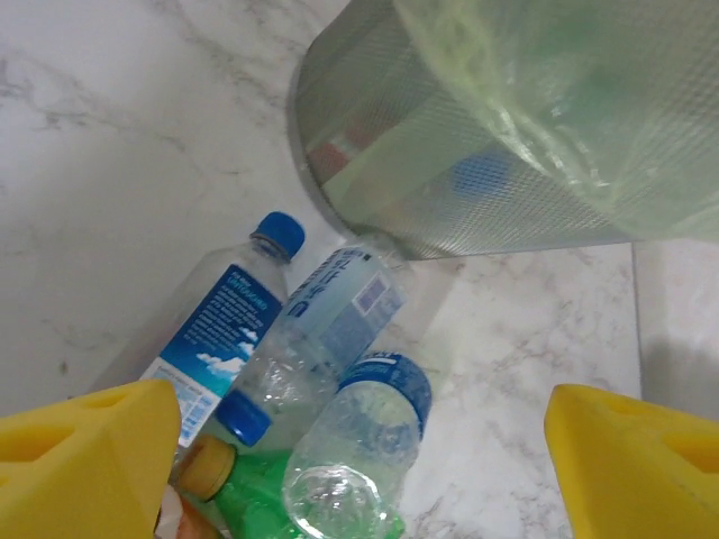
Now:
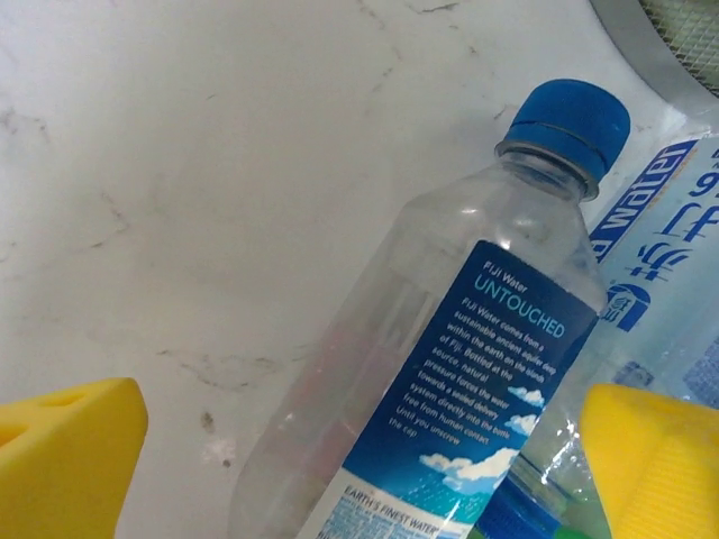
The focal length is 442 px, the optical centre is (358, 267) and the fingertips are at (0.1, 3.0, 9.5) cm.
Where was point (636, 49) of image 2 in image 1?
[321, 208]
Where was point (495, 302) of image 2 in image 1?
[236, 288]
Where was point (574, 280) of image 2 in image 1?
[272, 286]
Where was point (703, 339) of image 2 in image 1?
[327, 321]
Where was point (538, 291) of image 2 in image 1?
[255, 287]
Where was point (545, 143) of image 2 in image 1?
[269, 236]
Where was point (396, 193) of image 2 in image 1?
[200, 250]
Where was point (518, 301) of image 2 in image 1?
[246, 289]
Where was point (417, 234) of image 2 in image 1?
[206, 268]
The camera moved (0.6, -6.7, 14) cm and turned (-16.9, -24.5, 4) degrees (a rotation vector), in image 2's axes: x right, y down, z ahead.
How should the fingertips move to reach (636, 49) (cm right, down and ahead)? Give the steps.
Same point in image 1: (321, 208)
Lens distortion: small
With the camera's turn undone = (321, 208) rotated by (16.9, 24.5, -4) degrees = (513, 51)
Shift in x = 513 - 636 = -123 px
Pixels from centre = 513 - 358 = 155 px
Depth = (focal length * move right - pixels from centre * move ahead) / shift = (442 * 0.6 - 155 * 14) / (-123) = (265.2 - 2170) / (-123) = -1904.8 / (-123) = 15.5 cm
Right of the camera: about 9.9 cm
Down from the camera: about -7.8 cm
From the fingertips = (right, down, depth) - fingertips = (9.9, -7.8, 15.5) - (0.1, 3.0, 9.5) = (9.8, -10.8, 6.0) cm
Would closing now pinch that exact spot? no
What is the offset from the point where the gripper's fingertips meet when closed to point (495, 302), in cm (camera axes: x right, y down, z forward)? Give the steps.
Same point in image 1: (236, 288)
Lens distortion: small
With the camera's turn undone = (236, 288) rotated by (16.9, 24.5, -4) degrees = (426, 156)
Shift in y = 156 - 302 = -146 px
Pixels from centre = 156 - 267 = -111 px
Depth = (focal length * move down - pixels from centre * move ahead) / shift = (442 * (-6.7) - (-111) * 14) / (-146) = (-2961.4 - (-1554)) / (-146) = -1407.4 / (-146) = 9.6 cm
Right of the camera = (x - centre x) * depth / focal length = (495 - 358) * 9.6 / 442 = 3.0 cm
Down from the camera = (y - centre y) * depth / focal length = (302 - 267) * 9.6 / 442 = 0.8 cm
From the fingertips = (right, down, depth) - fingertips = (3.0, 0.8, 9.6) - (0.1, 3.0, 9.5) = (2.9, -2.2, 0.1) cm
Would closing now pinch that exact spot? no
